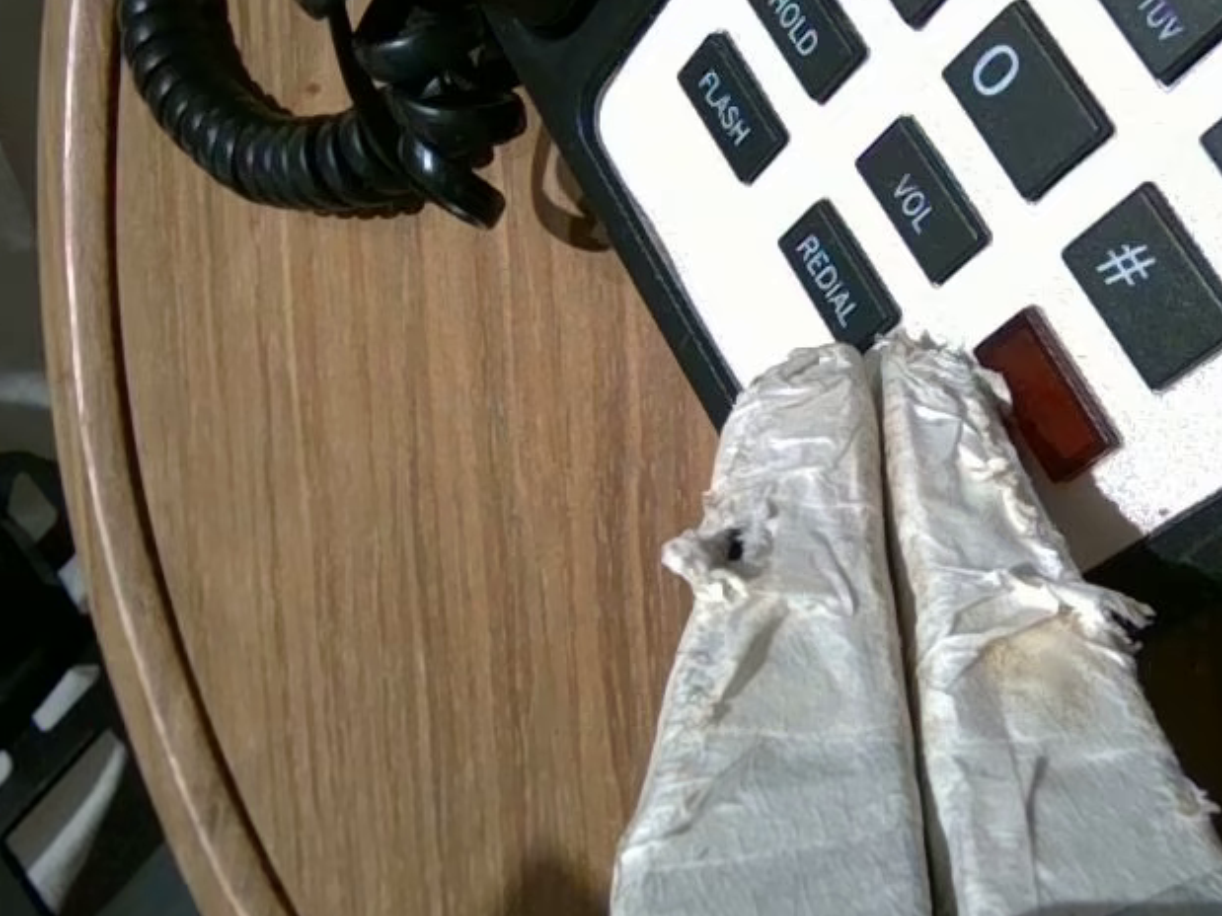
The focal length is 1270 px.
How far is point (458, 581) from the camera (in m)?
0.219
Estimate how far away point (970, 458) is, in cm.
10.3
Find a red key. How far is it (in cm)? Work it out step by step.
Pixel: (1047, 391)
Edges: (1001, 328), (1089, 466)
Apparent size = sqrt((1089 - 1001)^2 + (466 - 328)^2) = 164 px
True size ≈ 1.5 cm
Depth = focal length * true size / apparent size = 1270 * 1.5 / 164 = 11.6 cm
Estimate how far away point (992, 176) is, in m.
0.115
